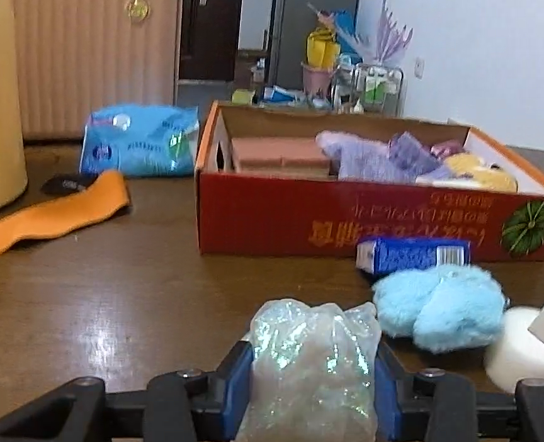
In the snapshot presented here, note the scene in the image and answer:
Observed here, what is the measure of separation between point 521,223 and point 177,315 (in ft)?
0.96

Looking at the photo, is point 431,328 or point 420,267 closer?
point 431,328

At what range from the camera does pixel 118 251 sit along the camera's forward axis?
0.36 m

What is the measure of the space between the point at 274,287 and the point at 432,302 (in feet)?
0.38

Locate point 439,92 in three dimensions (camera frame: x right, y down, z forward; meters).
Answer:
(0.653, -0.513, 1.734)

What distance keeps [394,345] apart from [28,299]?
253 mm

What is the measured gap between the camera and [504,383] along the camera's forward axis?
0.811 ft

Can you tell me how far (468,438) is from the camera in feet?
0.23

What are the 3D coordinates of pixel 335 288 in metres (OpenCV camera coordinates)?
(0.046, 0.049, 0.340)

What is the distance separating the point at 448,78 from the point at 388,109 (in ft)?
1.63

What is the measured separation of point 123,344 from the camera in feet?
0.89

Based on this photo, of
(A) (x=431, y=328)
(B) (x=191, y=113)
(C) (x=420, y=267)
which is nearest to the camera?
(A) (x=431, y=328)

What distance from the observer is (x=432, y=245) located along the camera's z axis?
318 mm

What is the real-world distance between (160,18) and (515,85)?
3.652ft

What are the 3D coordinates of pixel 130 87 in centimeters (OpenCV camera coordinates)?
(-17.9, -16.8, 55.9)

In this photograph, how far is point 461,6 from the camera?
153.6cm

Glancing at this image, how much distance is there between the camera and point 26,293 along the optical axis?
30.4cm

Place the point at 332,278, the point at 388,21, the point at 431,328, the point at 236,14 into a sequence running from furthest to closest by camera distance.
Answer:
the point at 236,14 > the point at 388,21 > the point at 332,278 > the point at 431,328

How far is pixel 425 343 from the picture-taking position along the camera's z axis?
0.840 feet

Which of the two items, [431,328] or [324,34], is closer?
[431,328]

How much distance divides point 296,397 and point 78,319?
205 mm

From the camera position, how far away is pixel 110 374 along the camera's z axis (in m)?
0.25

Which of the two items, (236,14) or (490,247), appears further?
(236,14)
